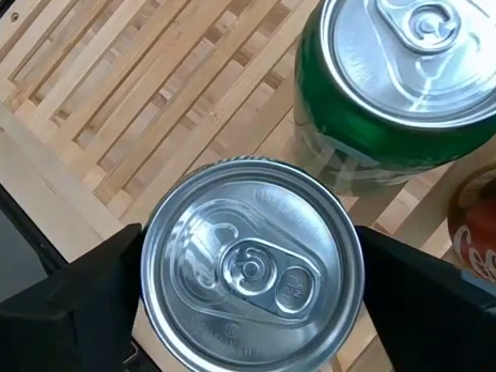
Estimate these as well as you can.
When passing the green can at x=409, y=84 over to the silver-topped can at x=249, y=259, does the object travel leftward in the photo?

yes

If air were blown at the green can at x=409, y=84 from the photo's middle outward, which way would the green can at x=409, y=84 be pushed, left or right?

right

